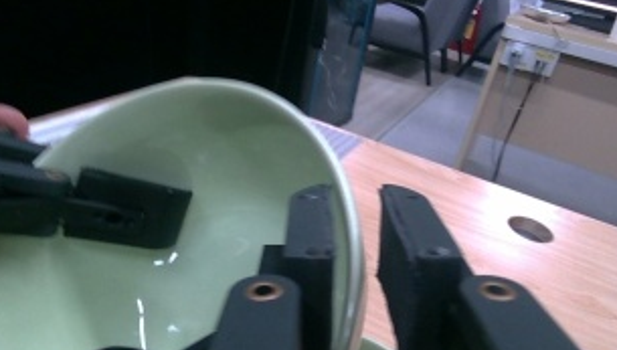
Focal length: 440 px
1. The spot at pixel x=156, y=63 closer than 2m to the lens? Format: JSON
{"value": true}
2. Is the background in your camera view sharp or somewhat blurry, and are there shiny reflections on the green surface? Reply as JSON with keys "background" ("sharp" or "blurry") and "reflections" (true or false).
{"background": "blurry", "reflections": true}
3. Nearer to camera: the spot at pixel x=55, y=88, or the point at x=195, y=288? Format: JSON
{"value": "point at x=195, y=288"}
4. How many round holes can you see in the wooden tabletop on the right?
Just one.
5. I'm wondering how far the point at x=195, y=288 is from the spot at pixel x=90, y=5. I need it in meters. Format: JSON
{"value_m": 1.34}
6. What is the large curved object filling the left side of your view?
It is a pale green bowl with a glossy inside.
